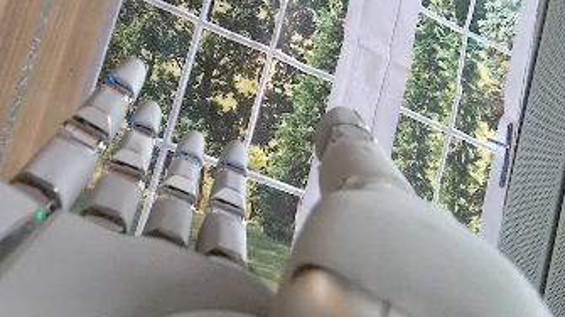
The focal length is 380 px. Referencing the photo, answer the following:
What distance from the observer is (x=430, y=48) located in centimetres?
83.3

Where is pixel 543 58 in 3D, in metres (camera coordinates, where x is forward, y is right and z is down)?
(1.552, 0.869, -0.323)

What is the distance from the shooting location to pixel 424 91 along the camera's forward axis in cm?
82.2

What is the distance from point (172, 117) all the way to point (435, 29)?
1.841 ft

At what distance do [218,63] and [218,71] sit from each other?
1.3cm

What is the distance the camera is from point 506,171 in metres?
0.916

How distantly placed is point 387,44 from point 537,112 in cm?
99.5

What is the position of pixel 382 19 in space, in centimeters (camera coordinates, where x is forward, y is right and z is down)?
(78.1, 17.8, -24.6)

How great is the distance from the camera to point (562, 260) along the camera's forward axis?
4.985 ft

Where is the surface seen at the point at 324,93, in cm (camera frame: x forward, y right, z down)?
(71.7, 6.8, -10.9)

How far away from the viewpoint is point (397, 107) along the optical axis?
79.0 cm

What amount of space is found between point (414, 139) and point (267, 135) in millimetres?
308

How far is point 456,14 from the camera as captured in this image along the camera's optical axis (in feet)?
2.841

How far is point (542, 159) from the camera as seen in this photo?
153.8cm

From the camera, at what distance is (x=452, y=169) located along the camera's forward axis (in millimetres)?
850

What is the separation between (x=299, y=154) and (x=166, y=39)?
293 mm

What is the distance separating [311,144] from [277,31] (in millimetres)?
194

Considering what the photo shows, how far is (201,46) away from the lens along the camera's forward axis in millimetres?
612
